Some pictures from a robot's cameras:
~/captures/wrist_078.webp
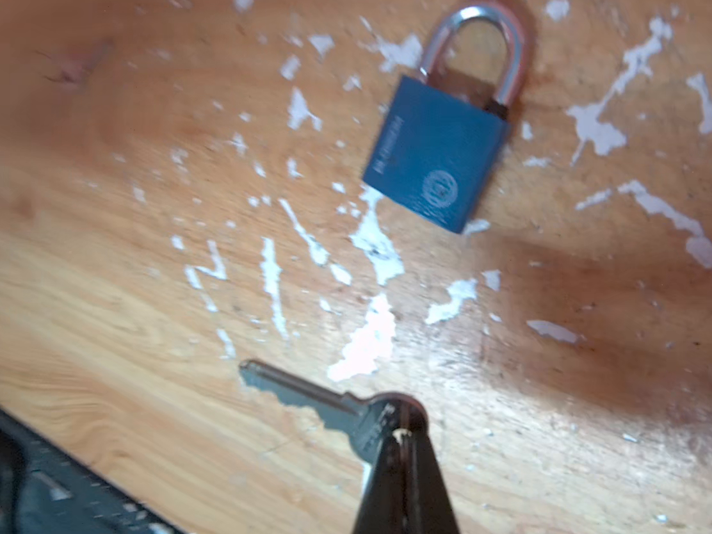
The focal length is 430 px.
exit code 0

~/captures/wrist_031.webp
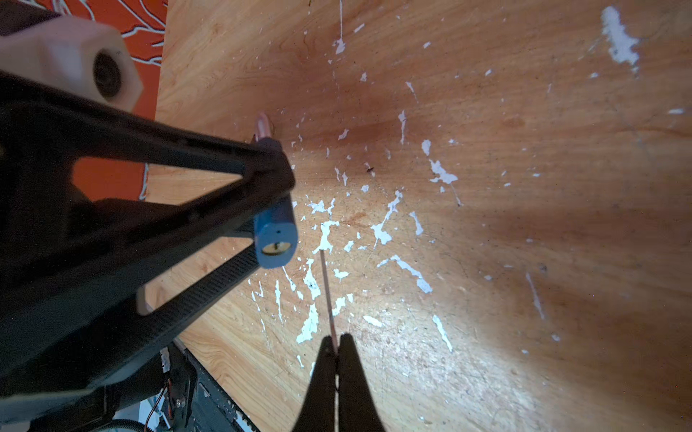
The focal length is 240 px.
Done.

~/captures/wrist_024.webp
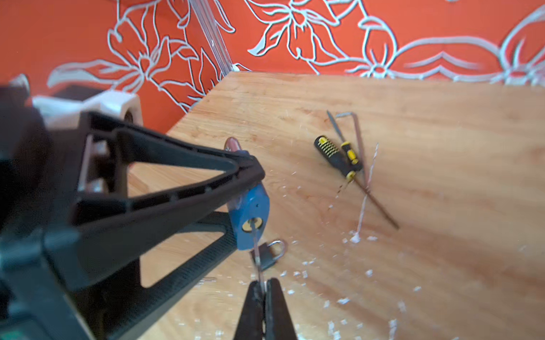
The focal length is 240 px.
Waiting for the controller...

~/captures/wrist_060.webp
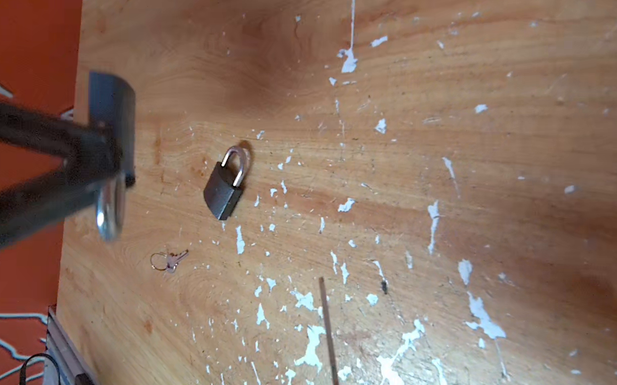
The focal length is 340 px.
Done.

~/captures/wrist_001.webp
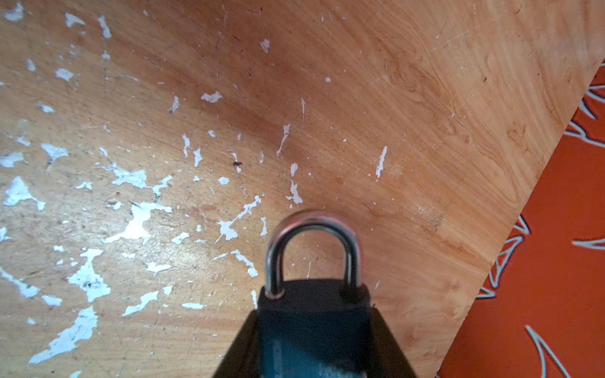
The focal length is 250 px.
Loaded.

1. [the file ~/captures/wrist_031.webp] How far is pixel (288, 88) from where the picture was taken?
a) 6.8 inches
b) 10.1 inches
b)
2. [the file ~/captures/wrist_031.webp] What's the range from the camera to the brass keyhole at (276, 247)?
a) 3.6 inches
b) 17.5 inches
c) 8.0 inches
a)
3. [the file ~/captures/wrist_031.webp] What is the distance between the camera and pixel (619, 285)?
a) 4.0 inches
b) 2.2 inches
a)
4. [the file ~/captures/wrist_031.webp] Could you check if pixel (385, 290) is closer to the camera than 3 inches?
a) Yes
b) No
b)
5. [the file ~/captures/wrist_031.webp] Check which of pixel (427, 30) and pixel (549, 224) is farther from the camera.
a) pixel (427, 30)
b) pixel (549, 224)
a)
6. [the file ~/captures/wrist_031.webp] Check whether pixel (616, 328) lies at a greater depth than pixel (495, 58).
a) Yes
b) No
b)
